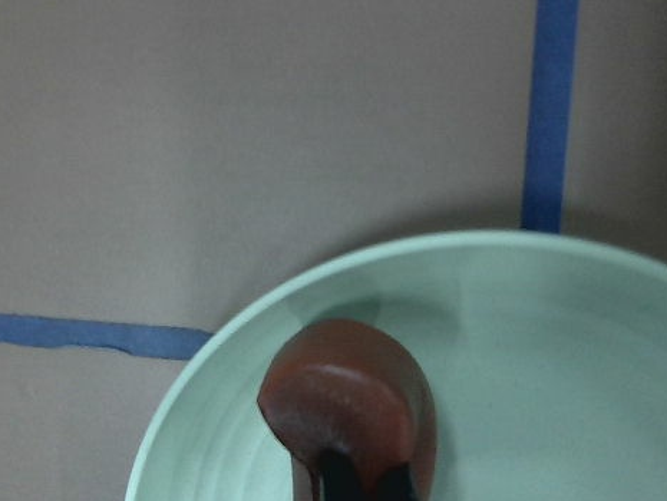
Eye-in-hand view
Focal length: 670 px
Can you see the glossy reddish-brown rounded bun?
yes

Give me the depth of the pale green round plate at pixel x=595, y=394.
The distance between the lens and the pale green round plate at pixel x=595, y=394 is 175 millimetres.

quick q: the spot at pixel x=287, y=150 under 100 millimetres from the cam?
no

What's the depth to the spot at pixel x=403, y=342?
Seen from the camera, the spot at pixel x=403, y=342 lies at a depth of 181 millimetres.

